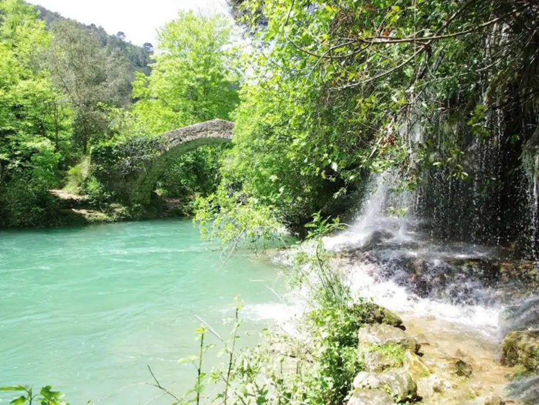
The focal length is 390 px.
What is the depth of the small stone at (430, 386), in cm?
309.8
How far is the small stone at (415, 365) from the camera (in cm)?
336.9
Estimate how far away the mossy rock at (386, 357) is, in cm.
333.6
